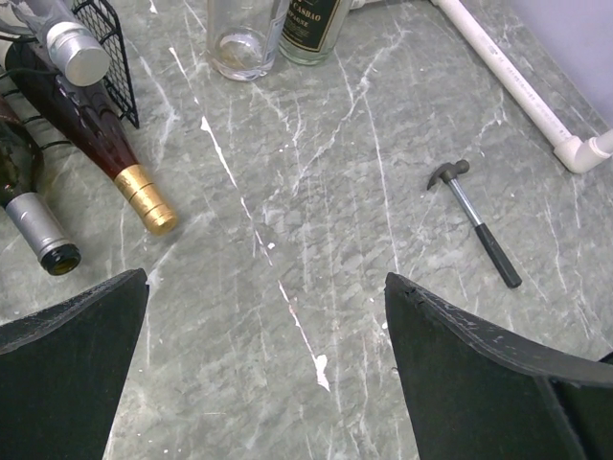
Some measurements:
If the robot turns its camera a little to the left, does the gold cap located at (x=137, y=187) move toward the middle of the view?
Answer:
yes
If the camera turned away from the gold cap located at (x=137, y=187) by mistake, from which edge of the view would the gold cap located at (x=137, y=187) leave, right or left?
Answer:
left
